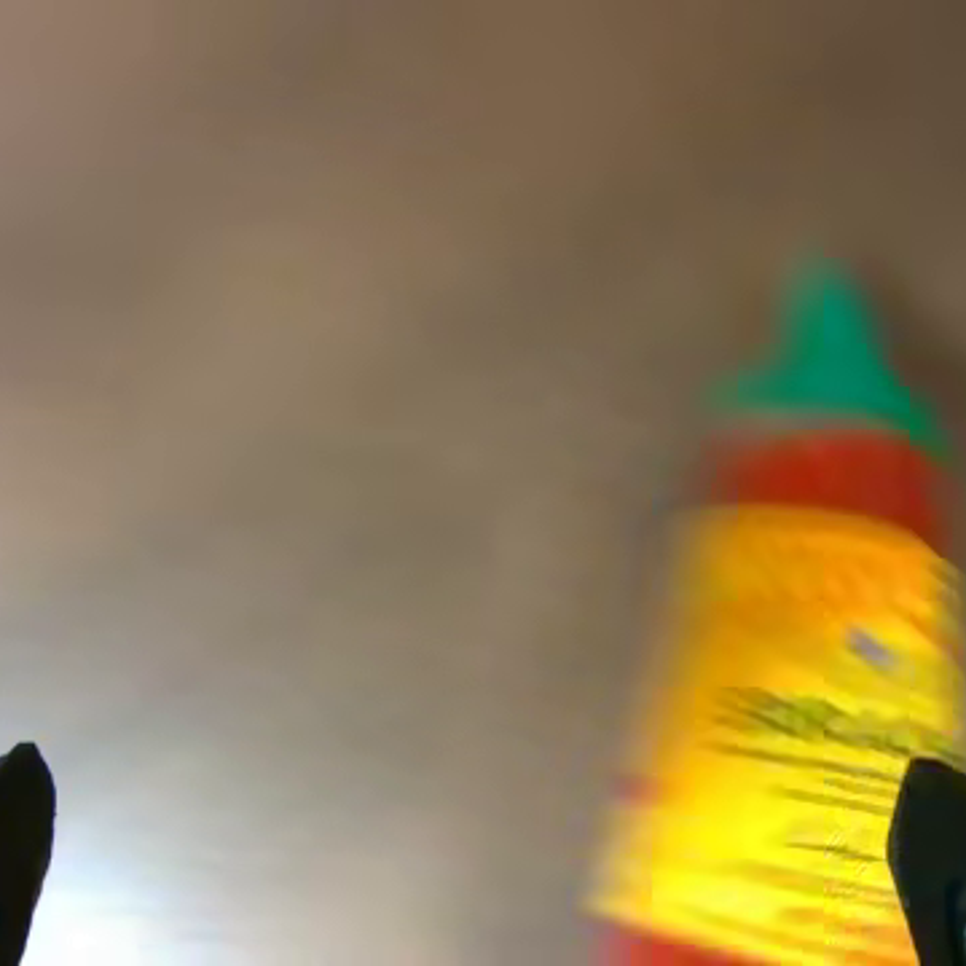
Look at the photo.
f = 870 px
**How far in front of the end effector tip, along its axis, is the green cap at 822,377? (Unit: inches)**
4.7 in

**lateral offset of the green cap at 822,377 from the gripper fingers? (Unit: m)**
Right 0.079 m

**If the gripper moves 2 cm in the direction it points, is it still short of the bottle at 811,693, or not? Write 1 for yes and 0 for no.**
1

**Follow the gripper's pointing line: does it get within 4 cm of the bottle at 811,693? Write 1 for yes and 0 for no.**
0

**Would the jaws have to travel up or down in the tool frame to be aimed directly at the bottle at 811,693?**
Down

